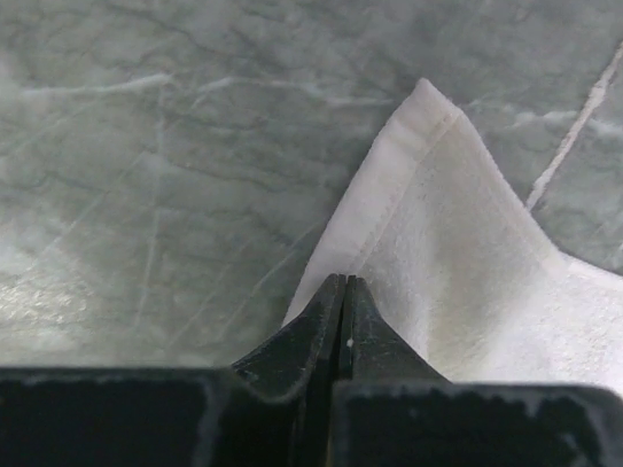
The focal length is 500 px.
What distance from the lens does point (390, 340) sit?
0.093 meters

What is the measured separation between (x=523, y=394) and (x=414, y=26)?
0.407ft

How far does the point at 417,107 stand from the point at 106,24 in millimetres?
82

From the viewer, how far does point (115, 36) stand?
119mm

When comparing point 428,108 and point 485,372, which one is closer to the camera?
point 428,108

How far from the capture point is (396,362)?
8.2 centimetres

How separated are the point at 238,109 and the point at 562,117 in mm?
106

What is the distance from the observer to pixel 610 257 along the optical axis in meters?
0.183

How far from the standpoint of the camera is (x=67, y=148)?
0.125 m

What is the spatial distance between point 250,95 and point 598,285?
0.500 ft

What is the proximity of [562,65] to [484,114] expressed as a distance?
31 mm

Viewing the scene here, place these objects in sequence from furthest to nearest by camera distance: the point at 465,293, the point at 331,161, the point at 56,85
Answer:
the point at 465,293
the point at 331,161
the point at 56,85

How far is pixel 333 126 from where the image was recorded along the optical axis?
0.139m

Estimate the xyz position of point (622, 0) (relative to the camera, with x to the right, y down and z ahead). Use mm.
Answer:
(100, -75, 147)

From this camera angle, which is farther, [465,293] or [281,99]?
[465,293]

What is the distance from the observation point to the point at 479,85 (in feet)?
0.476

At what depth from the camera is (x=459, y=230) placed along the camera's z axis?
0.158m

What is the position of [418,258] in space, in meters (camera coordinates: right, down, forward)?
(0.035, 0.008, 0.158)

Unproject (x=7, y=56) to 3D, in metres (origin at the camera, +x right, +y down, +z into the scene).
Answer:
(-0.067, -0.039, 0.116)

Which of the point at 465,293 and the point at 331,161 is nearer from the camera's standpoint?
the point at 331,161

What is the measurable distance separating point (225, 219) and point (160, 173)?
0.068ft

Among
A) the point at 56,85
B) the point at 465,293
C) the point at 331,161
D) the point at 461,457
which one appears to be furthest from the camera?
the point at 465,293

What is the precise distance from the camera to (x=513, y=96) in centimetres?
14.9
